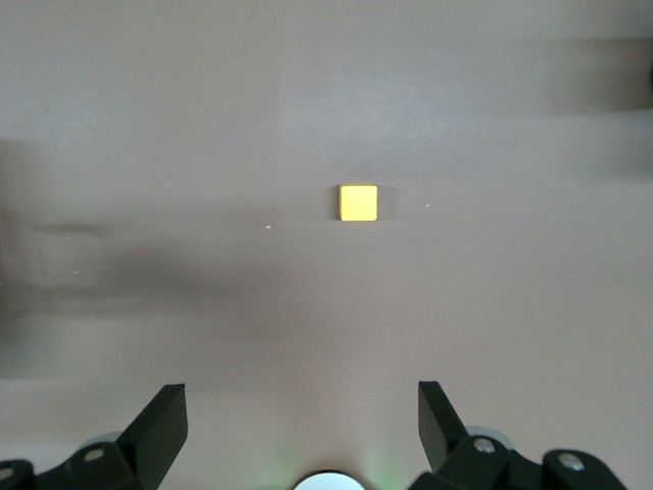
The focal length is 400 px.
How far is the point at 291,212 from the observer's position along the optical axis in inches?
24.04

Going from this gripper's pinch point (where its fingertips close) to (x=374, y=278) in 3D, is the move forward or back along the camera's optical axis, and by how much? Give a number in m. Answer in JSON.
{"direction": "forward", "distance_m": 0.473}

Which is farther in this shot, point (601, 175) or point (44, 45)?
point (601, 175)

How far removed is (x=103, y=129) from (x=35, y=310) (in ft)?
1.05

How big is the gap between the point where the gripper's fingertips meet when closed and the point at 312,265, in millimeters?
468

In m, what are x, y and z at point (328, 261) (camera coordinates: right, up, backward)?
(-0.002, -0.024, -0.629)

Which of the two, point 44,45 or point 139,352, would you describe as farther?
point 139,352

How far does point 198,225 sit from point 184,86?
203 millimetres

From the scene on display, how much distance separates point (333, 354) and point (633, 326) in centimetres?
51.1

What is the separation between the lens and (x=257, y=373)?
671 mm

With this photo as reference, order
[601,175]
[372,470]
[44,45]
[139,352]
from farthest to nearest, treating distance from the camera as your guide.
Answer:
[372,470] → [139,352] → [601,175] → [44,45]

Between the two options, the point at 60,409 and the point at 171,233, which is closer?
the point at 171,233

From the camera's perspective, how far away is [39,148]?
22.87 inches

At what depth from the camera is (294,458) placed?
0.71 meters

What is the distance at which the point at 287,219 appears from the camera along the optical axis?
613 mm

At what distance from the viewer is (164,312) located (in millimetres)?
644

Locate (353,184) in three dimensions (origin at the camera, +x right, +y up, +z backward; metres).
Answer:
(0.037, 0.095, -0.602)

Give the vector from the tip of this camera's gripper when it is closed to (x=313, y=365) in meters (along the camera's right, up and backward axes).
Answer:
(-0.015, -0.143, -0.506)

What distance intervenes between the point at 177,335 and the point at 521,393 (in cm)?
60.3

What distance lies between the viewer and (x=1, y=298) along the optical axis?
2.078 feet

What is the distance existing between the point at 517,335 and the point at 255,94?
1.875 feet

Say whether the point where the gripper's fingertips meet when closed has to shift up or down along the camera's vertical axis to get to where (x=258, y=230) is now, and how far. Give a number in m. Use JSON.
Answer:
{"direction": "up", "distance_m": 0.085}

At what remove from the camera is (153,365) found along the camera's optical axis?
666mm

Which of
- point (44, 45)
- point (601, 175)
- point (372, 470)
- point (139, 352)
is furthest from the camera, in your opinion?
point (372, 470)

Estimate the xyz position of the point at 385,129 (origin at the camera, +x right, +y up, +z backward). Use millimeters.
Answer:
(83, 174, -584)

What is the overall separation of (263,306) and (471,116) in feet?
1.43

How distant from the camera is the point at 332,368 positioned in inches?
26.44
